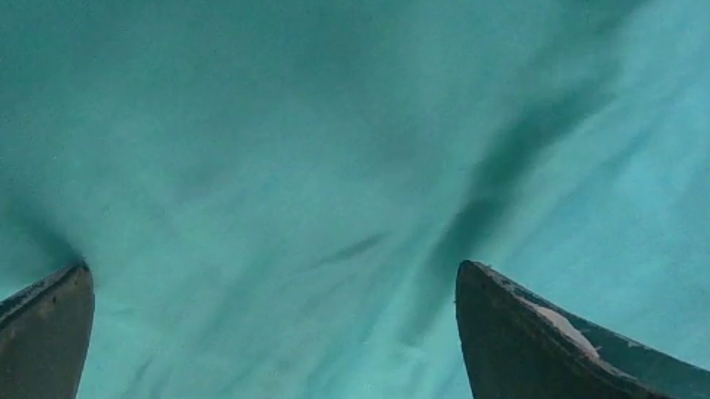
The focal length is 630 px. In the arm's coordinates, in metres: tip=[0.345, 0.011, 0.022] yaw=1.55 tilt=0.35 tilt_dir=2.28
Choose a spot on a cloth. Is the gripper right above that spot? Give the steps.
Cloth: at (270, 75)
Going straight down, the gripper lands at: (256, 241)
Error right in the picture ≈ 0.004 m
Error up in the picture ≈ 0.046 m
Picture right, in the arm's axes = (cos(yaw), sin(yaw)) = (cos(1.55), sin(1.55)) = (0.021, 1.000)
Picture up, in the arm's axes = (-sin(yaw), cos(yaw)) = (-1.000, 0.021)
Move = error right × picture right + error up × picture up = 0.004 × (0.021, 1.000) + 0.046 × (-1.000, 0.021) = (-0.046, 0.005) m
Goal = tip + move = (0.345, 0.011) + (-0.046, 0.005) = (0.299, 0.016) m
Length of the move = √((-0.046)² + 0.005²) = 0.046 m
Lined up (within 0.02 m)? 0.046 ≥ 0.02, so no
